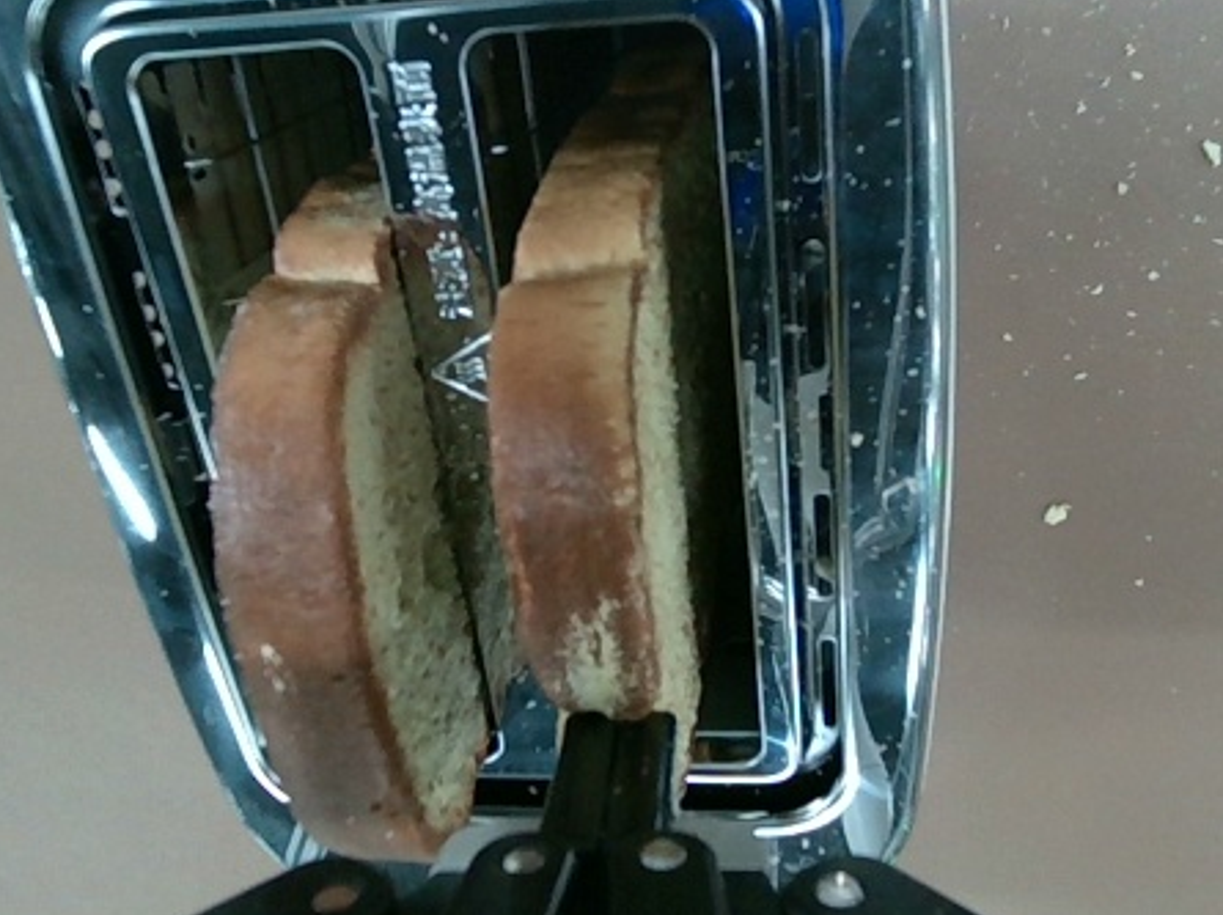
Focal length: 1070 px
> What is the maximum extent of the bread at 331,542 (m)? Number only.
0.093
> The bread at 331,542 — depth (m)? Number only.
0.136
